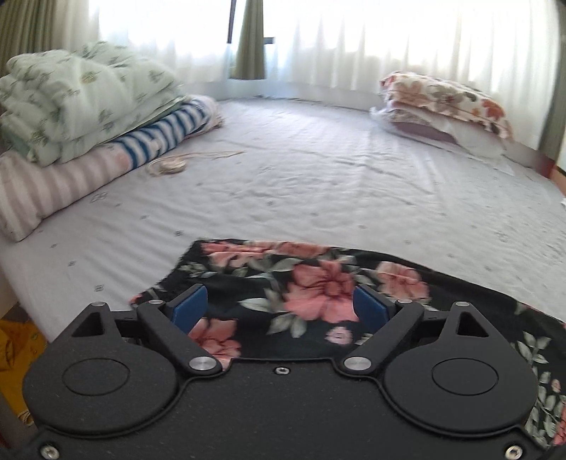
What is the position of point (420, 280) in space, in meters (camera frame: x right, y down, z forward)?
(0.181, 0.078, 0.308)

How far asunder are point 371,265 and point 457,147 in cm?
110.0

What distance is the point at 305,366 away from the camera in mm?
59

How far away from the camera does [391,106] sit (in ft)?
3.593

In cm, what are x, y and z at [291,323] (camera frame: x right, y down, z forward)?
(0.9, 10.5, 25.8)

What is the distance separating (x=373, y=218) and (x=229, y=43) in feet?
5.285

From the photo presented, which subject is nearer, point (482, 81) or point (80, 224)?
point (80, 224)

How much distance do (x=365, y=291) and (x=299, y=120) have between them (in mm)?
1132

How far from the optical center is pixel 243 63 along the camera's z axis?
57.59 inches

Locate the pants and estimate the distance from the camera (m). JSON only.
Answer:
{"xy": [318, 294], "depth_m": 0.294}

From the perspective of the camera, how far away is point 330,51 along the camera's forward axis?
1416mm

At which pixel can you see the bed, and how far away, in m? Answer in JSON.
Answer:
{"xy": [318, 170], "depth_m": 0.634}

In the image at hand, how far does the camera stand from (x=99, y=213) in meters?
0.412

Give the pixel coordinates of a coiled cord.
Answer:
(170, 165)

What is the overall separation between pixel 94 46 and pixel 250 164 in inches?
25.39

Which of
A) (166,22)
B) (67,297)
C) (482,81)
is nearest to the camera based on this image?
(67,297)

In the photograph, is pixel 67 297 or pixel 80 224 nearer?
pixel 67 297

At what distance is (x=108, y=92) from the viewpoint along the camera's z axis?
40.7cm

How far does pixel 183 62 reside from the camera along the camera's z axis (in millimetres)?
1121

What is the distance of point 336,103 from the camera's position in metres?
1.603
